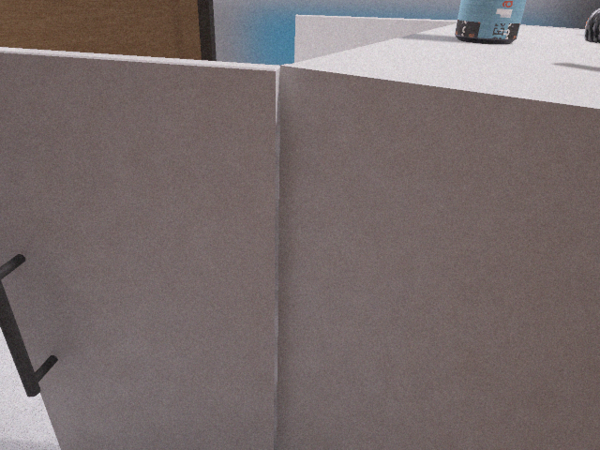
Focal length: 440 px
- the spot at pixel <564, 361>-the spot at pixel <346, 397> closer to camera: spot at pixel <564, 361>
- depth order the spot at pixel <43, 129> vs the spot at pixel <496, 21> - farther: spot at pixel <496, 21>
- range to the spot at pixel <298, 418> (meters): 0.386
